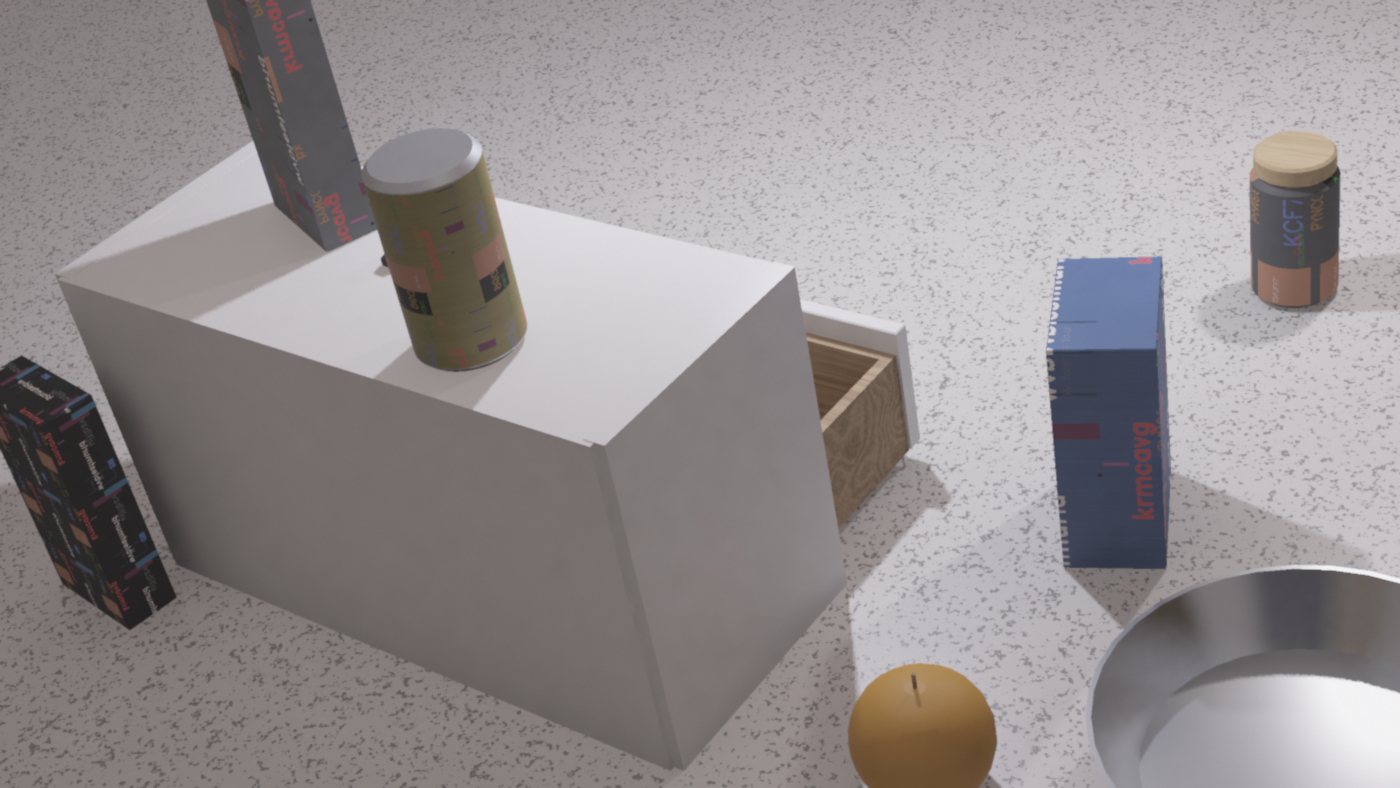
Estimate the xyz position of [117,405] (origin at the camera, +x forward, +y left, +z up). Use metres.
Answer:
(1.339, 0.387, -0.008)

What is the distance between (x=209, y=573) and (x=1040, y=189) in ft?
2.38

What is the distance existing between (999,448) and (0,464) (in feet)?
2.54

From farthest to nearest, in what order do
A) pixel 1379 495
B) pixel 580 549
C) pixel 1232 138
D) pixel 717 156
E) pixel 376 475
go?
1. pixel 717 156
2. pixel 1232 138
3. pixel 1379 495
4. pixel 376 475
5. pixel 580 549

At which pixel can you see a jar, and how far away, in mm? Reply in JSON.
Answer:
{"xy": [1294, 219], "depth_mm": 1402}

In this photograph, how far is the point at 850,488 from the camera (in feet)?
4.31

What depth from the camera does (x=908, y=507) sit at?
1.34 metres

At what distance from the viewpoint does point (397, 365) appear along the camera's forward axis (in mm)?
1139

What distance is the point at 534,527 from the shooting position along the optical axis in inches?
44.11

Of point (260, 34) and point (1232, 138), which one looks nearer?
point (260, 34)

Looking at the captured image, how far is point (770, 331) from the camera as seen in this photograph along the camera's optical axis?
45.16 inches

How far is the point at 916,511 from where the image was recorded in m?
1.34

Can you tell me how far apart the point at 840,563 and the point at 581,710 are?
194 millimetres

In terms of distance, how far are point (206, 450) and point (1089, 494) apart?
56.1 centimetres

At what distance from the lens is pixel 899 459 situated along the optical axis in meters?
1.36

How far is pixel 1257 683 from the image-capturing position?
115.6 centimetres

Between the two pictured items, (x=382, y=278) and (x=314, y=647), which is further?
(x=314, y=647)

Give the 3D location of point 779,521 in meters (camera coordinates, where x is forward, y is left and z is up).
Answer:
(1.204, -0.048, -0.076)
